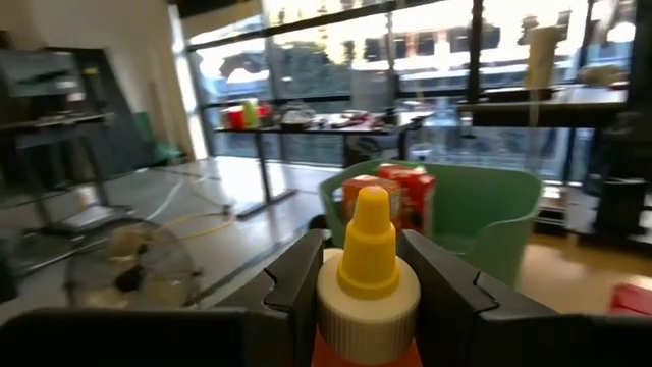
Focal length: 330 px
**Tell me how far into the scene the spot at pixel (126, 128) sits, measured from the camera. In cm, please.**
467.5 cm.

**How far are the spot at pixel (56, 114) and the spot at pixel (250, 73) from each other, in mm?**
2179 mm.

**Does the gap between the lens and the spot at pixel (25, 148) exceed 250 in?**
Nope.

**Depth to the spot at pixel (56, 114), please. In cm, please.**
265.5 cm.

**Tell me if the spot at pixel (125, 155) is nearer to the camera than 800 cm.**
Yep.

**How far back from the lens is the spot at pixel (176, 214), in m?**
3.068 m.

